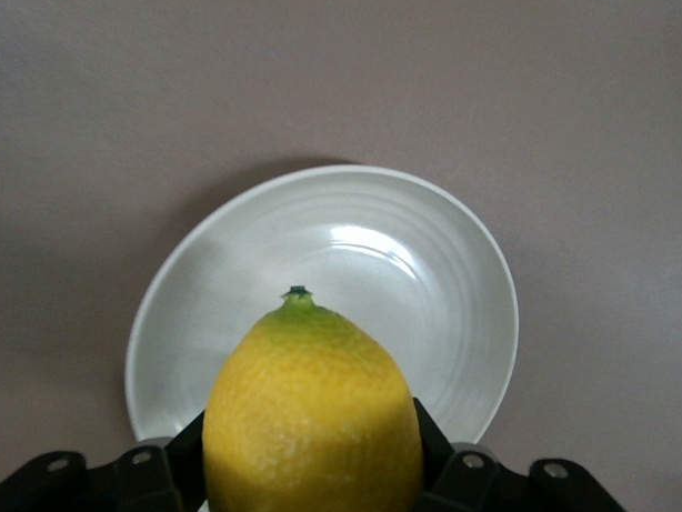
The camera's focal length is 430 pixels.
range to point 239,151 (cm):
19.5
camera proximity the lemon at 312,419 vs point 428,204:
lemon at 312,419
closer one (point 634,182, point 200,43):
point 200,43
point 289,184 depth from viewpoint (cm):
17.9
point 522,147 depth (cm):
23.6
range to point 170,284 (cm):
18.4
